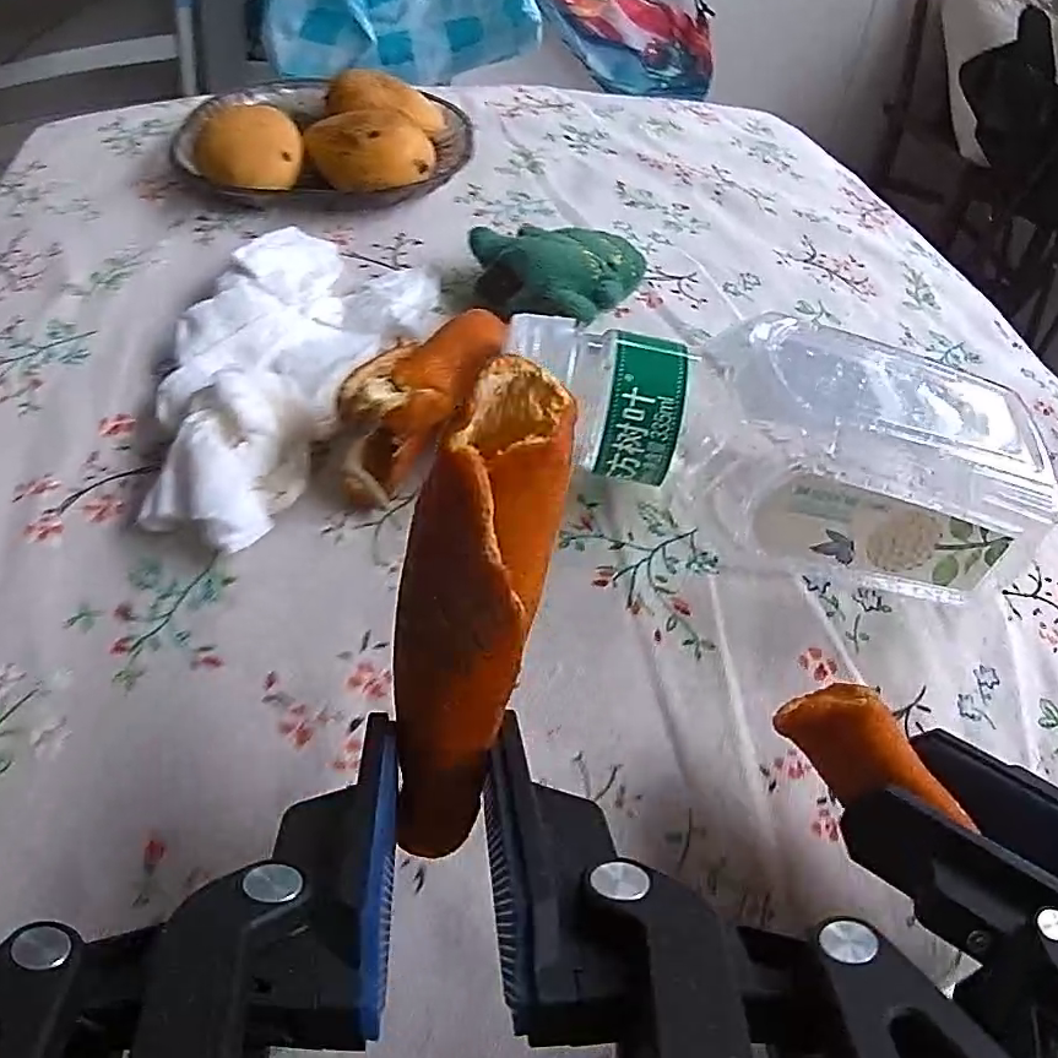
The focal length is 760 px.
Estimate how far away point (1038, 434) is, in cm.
16.3
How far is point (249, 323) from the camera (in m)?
0.231
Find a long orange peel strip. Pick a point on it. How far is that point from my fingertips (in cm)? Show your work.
Where the fingertips would meet: pixel (428, 742), depth ≈ 13.1 cm
Long orange peel strip: pixel (492, 498), depth ≈ 9.5 cm
Forward = object depth - fingertip depth = 9.5 - 13.1 = -3.6 cm
Right of the fingertips ≈ 0.8 cm
Down from the fingertips ≈ -4.1 cm
Total distance = √(forward² + right² + down²) = √((-3.6)² + 0.8² + (-4.1)²) = 5.5 cm
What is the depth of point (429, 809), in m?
0.115
